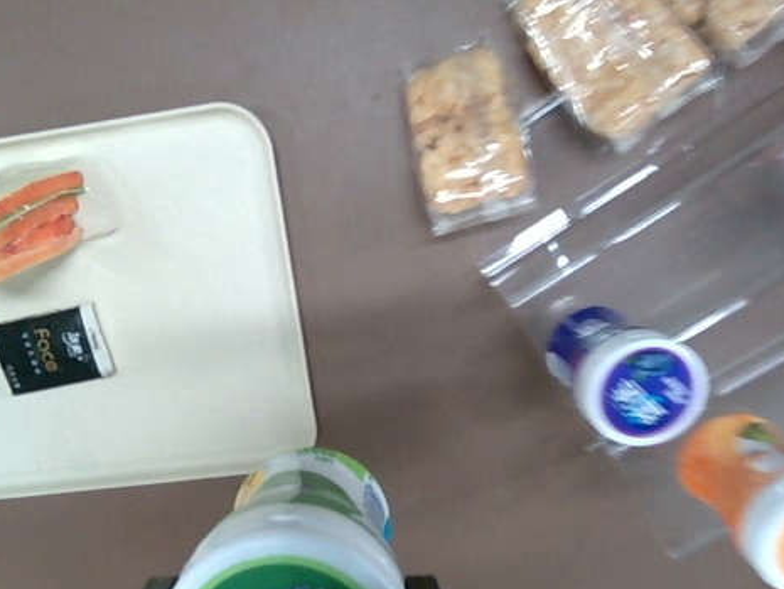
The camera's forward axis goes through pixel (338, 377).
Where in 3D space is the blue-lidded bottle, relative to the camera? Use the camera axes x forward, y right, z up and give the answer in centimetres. (30.3, 14.0, -0.4)
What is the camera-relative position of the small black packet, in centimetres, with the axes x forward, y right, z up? (46.4, -20.4, 2.0)
